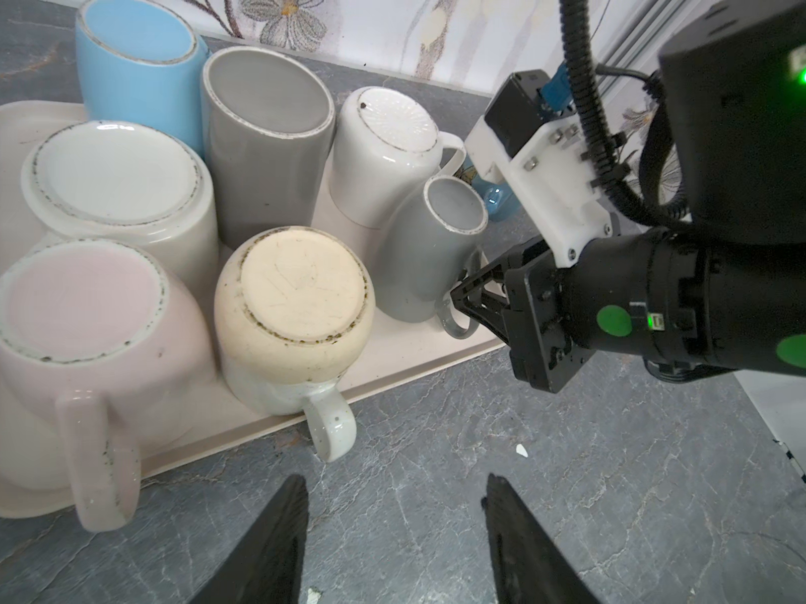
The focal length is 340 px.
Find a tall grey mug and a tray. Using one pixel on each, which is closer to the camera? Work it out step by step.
Tall grey mug: at (269, 105), depth ≈ 19.8 cm
Tray: at (10, 466), depth ≈ 17.2 cm
Comparison: 17.2 < 19.8
Closer to the camera: tray
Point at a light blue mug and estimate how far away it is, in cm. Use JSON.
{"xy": [141, 53], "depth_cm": 19.0}
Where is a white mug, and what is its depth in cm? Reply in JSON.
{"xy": [390, 141], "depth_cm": 26.6}
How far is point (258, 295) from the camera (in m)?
0.164
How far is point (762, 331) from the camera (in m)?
0.117
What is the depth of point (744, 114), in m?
0.090
